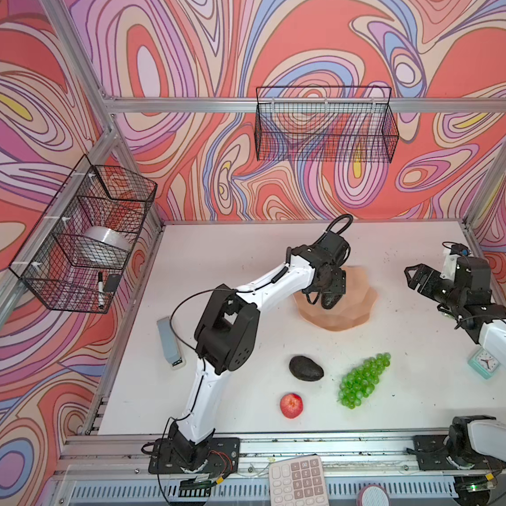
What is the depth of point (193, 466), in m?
0.66
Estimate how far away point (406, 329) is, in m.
0.95
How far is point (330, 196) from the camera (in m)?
1.21
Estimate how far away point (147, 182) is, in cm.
86.0
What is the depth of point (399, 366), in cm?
88.6
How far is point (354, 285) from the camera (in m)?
1.03
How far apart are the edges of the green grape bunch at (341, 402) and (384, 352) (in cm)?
18.5
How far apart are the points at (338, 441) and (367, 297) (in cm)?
39.8
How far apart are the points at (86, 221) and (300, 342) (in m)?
0.64
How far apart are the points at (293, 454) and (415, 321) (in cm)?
51.2
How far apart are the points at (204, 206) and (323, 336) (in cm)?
65.6
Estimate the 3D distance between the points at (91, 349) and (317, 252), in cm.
66.8
